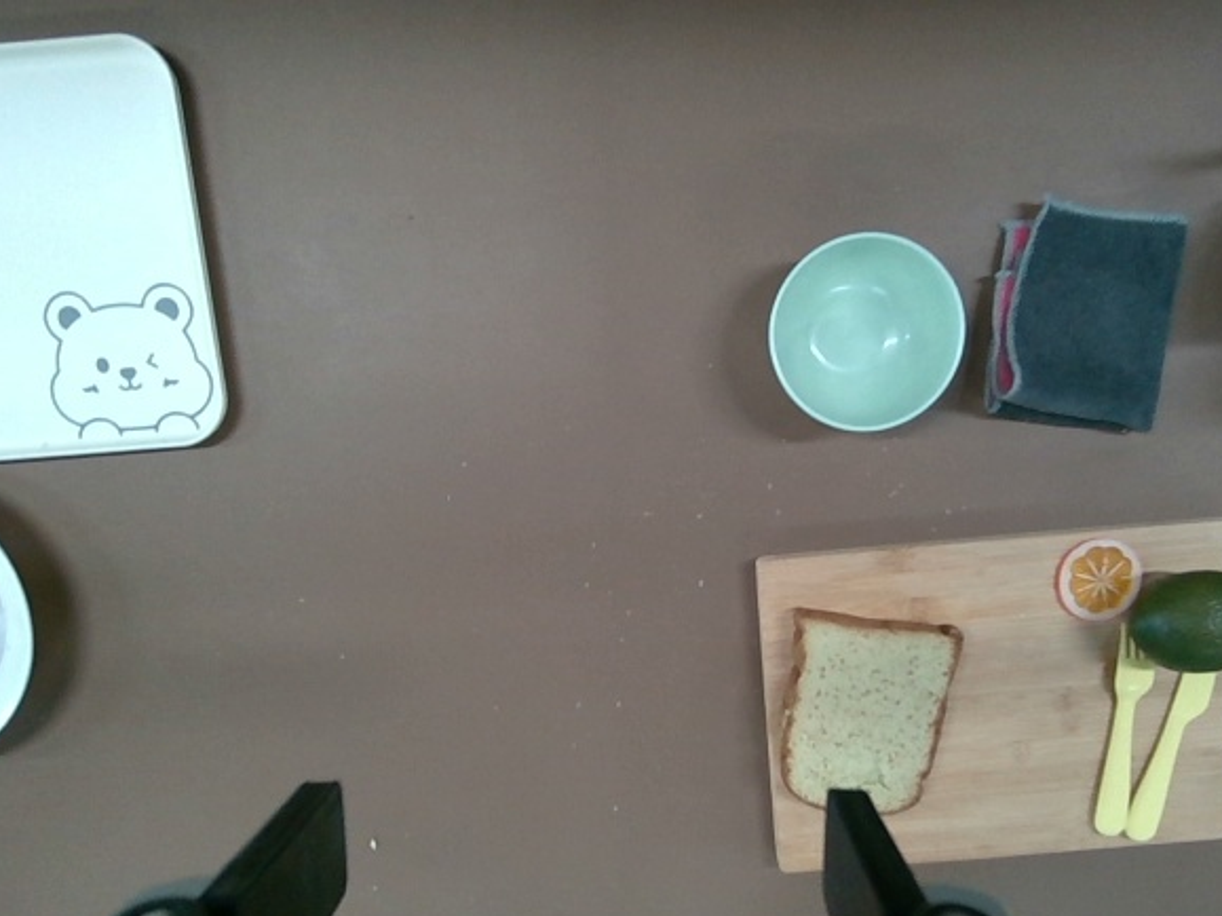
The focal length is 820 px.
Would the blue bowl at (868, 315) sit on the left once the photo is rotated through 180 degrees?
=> yes
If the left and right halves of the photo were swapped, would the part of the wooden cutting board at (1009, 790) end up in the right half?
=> no
